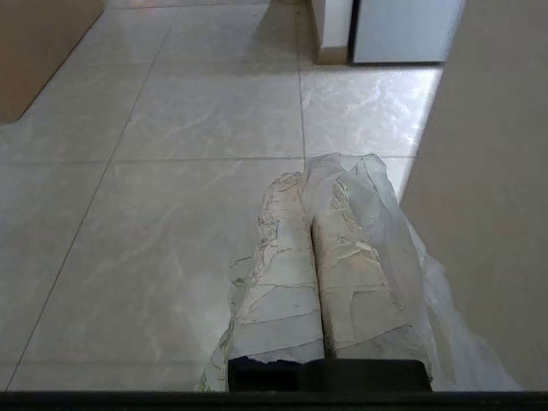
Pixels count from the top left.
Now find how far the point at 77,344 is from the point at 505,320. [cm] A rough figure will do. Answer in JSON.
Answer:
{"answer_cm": 81}
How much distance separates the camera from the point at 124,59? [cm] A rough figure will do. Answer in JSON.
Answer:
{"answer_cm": 158}
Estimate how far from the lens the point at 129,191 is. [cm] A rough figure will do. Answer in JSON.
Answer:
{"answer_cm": 105}
